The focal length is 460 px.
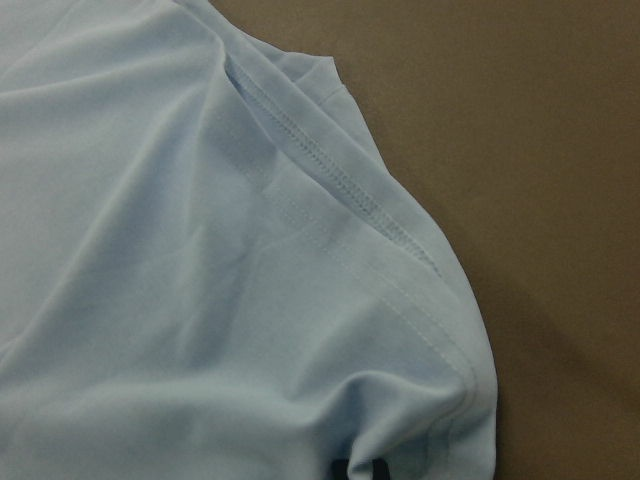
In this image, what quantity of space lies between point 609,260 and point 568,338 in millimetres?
33

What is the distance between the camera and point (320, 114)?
21.6 centimetres

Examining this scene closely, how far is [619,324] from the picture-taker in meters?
0.159

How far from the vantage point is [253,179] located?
8.40 inches

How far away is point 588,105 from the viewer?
0.187 metres

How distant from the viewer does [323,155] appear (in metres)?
0.209

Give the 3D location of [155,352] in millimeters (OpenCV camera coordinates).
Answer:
(-71, 49, 197)

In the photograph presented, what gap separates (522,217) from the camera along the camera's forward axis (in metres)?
0.179

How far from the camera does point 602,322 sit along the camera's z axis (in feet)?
0.526

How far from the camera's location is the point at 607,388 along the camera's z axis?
15.4 cm

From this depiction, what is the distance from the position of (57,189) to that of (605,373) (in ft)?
0.847

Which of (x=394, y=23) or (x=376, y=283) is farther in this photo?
(x=394, y=23)

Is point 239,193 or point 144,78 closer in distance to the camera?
point 239,193

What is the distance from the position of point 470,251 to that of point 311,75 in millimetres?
114

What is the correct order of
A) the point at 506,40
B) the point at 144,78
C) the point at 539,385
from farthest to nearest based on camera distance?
the point at 144,78 → the point at 506,40 → the point at 539,385

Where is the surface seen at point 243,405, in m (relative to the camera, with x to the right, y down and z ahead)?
(-0.030, 0.065, 0.181)

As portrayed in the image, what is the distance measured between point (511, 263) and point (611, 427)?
0.062 metres

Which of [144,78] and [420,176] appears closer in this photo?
[420,176]

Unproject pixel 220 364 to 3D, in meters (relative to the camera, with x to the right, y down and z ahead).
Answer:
(-0.041, 0.051, 0.189)

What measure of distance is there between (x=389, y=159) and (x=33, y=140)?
0.197 meters

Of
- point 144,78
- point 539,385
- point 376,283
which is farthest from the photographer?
point 144,78

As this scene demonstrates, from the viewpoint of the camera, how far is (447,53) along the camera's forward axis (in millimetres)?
210

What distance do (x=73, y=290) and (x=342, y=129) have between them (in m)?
0.147
